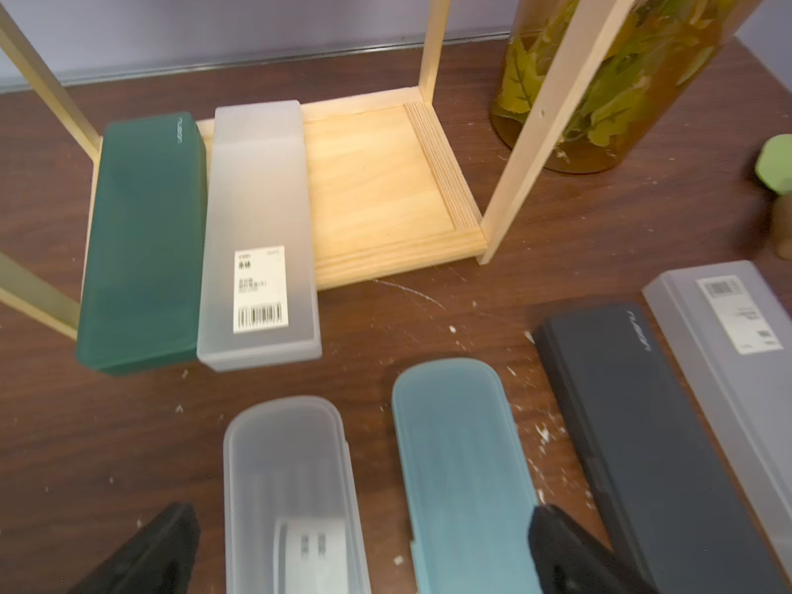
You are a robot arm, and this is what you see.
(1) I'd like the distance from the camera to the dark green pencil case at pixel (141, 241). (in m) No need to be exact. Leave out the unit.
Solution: 0.22
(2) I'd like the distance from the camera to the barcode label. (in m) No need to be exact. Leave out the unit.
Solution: 0.21
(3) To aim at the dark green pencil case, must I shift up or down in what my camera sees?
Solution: up
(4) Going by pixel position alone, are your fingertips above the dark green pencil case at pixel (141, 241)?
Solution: no
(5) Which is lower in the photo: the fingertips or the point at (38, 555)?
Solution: the point at (38, 555)
